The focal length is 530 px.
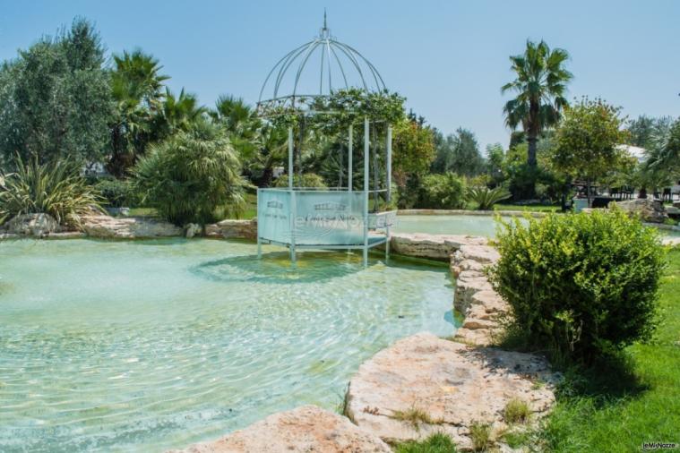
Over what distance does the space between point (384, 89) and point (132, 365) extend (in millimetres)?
6574

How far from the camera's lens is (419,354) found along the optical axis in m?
3.76

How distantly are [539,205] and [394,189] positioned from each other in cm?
907

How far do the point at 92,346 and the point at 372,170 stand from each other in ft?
46.4

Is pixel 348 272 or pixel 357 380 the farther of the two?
pixel 348 272

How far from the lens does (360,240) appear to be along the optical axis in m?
9.09

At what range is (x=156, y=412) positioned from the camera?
3.47 metres

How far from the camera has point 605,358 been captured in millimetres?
3646

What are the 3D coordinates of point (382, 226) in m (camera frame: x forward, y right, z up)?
(9.28, 0.73, -0.01)

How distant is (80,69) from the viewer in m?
17.0

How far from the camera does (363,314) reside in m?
5.91

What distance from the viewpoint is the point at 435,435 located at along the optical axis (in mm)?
2662

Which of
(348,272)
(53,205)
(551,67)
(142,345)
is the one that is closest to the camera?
(142,345)

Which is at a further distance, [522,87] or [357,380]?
[522,87]

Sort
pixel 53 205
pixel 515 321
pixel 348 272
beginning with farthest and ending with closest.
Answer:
pixel 53 205, pixel 348 272, pixel 515 321

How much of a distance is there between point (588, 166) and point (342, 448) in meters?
19.2

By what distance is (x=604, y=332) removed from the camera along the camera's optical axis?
3514 millimetres

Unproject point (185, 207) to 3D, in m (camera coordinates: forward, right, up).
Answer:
(12.55, -3.64, 0.45)

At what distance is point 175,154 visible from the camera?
1258 cm

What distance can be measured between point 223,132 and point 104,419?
35.2ft

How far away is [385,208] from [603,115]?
1233 centimetres

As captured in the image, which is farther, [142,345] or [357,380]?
[142,345]

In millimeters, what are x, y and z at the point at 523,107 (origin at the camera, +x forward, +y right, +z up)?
(25375, 8718, 5635)
